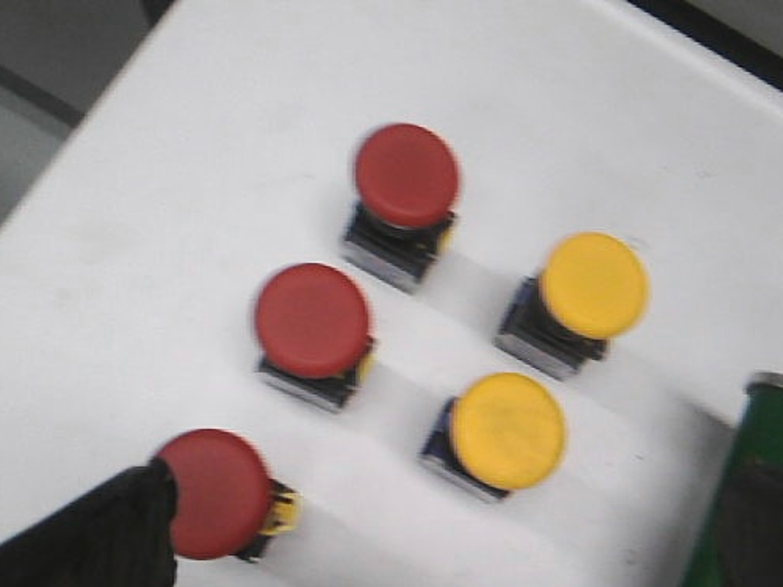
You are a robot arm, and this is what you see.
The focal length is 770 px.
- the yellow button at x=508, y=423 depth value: 25 cm
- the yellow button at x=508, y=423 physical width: 4 cm
